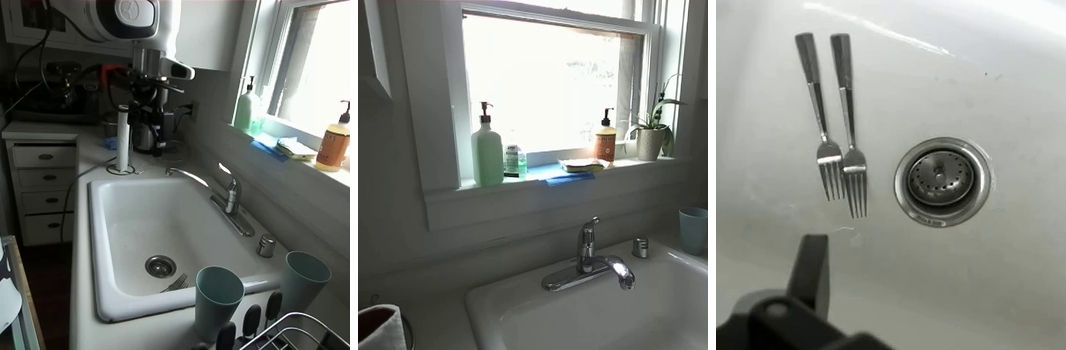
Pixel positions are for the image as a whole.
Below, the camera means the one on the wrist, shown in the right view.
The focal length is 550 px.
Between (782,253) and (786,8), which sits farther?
(782,253)

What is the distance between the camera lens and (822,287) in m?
0.135

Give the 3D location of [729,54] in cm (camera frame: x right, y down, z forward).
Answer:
(-16.6, -12.4, 56.5)

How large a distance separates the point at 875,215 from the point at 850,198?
0.123ft

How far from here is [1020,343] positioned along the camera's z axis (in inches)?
28.35

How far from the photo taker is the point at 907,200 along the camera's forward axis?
665mm

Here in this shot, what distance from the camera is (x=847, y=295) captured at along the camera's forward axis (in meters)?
0.690

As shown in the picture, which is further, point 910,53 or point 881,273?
point 881,273

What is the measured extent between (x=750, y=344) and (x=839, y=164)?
53.6cm

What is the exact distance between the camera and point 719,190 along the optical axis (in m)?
0.631

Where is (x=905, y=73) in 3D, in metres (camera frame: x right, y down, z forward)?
(0.016, -0.112, 0.610)

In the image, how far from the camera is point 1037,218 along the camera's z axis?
67.1 cm

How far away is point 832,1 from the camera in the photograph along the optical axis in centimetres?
57.8

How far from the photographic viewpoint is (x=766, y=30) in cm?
58.5

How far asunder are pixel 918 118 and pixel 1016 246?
0.664 ft

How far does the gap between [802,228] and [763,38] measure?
0.740 ft
